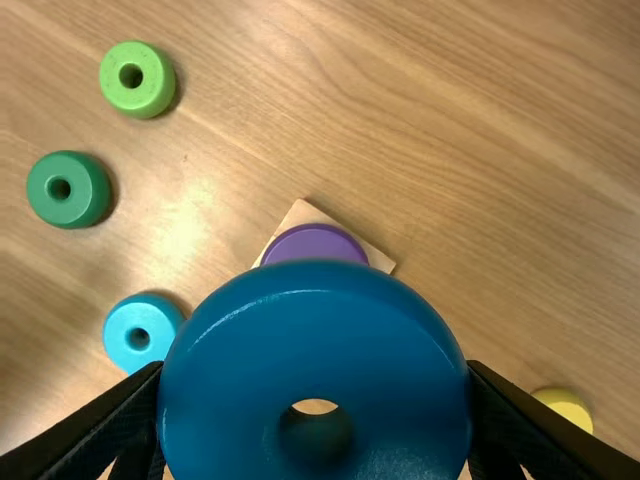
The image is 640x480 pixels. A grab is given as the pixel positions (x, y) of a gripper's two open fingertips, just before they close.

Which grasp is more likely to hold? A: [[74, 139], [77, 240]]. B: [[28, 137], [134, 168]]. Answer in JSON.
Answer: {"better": "A", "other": "slips"}

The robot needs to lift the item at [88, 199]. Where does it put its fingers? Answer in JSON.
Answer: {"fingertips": [[75, 240], [76, 138]]}

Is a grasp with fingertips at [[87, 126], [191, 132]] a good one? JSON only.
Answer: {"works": false, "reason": "slips"}

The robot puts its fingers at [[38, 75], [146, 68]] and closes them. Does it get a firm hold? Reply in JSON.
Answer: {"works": false, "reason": "finger_hits_object"}

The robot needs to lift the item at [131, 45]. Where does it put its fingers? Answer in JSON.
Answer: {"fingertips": [[119, 126], [170, 40]]}

